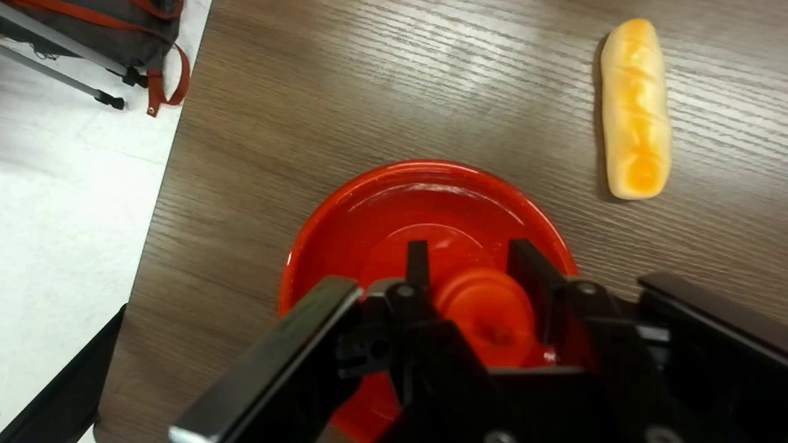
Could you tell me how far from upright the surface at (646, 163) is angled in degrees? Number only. 75
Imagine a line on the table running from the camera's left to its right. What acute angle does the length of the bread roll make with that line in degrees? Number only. 85
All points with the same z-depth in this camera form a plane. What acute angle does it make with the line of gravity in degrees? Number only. 81
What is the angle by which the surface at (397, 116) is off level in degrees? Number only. 0
